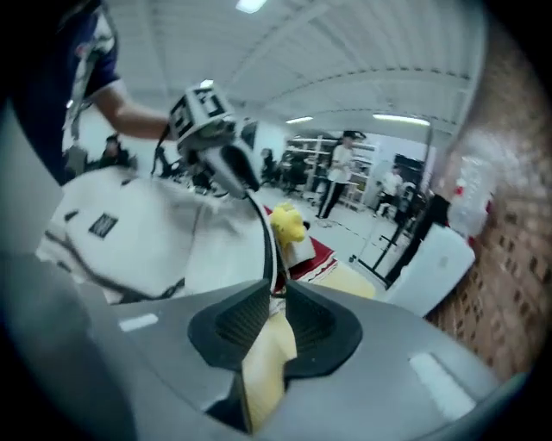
How far away from the viewer does the spot at x=172, y=281 sit? Use mm. Return JSON. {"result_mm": 143}
Less than 8000mm from the camera: is that where the spot at x=385, y=159 is? Return JSON. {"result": true}
distance from camera to the spot at x=278, y=243? Use mm. Return JSON. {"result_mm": 232}
What's the z-distance of the spot at x=194, y=127 from the camera? Use mm. Return JSON. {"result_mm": 135}
What is the distance between the camera and the spot at x=272, y=205? Use mm. Return JSON. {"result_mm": 2631}
The spot at x=318, y=114 — depth? Use mm. Return JSON. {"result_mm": 3587}
Estimate how far from the lens the spot at x=312, y=264 is. Use mm. Return JSON. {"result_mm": 260}
